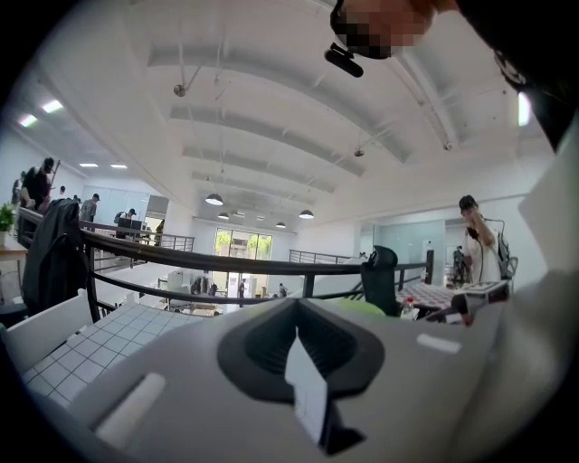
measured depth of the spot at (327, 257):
16.4 feet.
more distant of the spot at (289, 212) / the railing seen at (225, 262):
The spot at (289, 212).
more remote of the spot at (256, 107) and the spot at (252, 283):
The spot at (252, 283).
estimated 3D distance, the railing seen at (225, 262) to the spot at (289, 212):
19.6 feet.
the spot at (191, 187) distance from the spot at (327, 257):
19.4 feet.
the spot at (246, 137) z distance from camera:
9.6 feet.
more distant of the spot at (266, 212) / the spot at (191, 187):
The spot at (266, 212).
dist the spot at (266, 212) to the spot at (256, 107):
14.3 feet.
